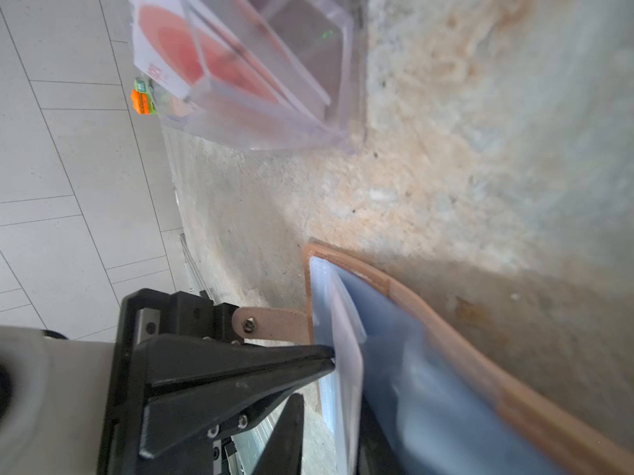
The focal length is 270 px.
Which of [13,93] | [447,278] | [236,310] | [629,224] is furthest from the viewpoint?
[13,93]

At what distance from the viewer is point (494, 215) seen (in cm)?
5.9

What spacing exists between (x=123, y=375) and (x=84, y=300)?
0.666m

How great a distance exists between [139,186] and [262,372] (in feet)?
2.027

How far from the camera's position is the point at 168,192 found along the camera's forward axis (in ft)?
2.060

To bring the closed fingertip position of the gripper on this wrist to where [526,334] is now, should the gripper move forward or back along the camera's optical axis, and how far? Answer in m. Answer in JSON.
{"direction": "back", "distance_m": 0.034}

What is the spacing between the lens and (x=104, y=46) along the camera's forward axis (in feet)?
1.605

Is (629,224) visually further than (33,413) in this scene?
No

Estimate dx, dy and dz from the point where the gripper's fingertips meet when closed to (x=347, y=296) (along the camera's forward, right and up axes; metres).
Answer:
(0.014, 0.009, 0.033)

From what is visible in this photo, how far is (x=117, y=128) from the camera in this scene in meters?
0.541

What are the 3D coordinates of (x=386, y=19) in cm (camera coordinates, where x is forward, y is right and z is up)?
(7.1, 1.8, 5.2)

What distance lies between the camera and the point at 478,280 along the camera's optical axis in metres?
0.065

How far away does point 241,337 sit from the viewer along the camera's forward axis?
15.6cm

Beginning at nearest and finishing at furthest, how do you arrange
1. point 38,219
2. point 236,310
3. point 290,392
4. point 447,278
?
1. point 447,278
2. point 290,392
3. point 236,310
4. point 38,219

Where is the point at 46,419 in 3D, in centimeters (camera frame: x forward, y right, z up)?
(9.1, -9.4, -5.9)

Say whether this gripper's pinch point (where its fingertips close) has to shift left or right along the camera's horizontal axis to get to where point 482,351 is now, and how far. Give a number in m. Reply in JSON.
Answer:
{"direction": "right", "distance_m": 0.041}

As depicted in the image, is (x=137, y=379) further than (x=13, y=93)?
No

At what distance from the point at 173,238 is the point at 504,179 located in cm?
73.1

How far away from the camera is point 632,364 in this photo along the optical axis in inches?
1.75

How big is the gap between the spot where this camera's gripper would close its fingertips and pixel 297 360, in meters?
0.030

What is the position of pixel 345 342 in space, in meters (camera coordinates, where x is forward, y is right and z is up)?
(0.107, 0.012, -0.041)

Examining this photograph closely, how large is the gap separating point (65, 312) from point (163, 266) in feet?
0.705

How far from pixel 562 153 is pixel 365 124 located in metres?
0.050

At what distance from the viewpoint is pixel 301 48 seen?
74 mm

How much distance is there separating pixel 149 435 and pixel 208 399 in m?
0.024

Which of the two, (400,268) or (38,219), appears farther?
(38,219)

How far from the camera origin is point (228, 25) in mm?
65
